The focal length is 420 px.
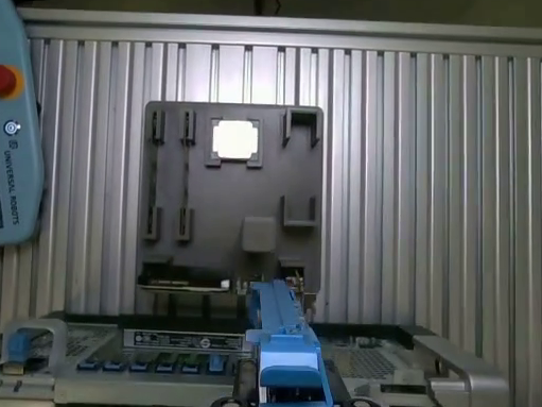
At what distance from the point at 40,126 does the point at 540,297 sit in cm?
61.8

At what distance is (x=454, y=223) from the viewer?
497mm

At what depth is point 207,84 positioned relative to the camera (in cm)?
48.9

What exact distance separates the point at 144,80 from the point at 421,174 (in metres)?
0.344

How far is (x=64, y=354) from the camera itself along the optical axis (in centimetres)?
32.7

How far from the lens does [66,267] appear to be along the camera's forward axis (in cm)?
46.1

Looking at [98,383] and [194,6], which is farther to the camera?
[194,6]

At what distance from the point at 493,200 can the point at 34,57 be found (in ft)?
1.862

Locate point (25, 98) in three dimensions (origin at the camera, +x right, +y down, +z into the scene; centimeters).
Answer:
(-26.2, -11.2, 43.3)

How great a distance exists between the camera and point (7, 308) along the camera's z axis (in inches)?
17.90

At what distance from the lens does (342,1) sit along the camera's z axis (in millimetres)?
1360

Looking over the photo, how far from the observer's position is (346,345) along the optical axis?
43.2 centimetres

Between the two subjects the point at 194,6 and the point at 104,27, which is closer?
the point at 104,27

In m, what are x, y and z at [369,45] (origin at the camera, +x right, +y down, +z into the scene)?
(0.118, -0.190, 0.508)

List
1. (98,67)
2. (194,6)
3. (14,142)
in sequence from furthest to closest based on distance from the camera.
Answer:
(194,6)
(98,67)
(14,142)

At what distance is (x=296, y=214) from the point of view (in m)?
0.475

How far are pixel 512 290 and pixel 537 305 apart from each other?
34mm

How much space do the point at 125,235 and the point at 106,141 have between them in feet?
0.363

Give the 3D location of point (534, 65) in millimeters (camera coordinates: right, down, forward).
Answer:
(322, -169, 523)

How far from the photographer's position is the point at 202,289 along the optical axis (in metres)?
0.395

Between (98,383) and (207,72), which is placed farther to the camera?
(207,72)

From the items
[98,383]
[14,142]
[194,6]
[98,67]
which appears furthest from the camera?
[194,6]

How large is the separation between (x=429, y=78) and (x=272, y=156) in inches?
8.47
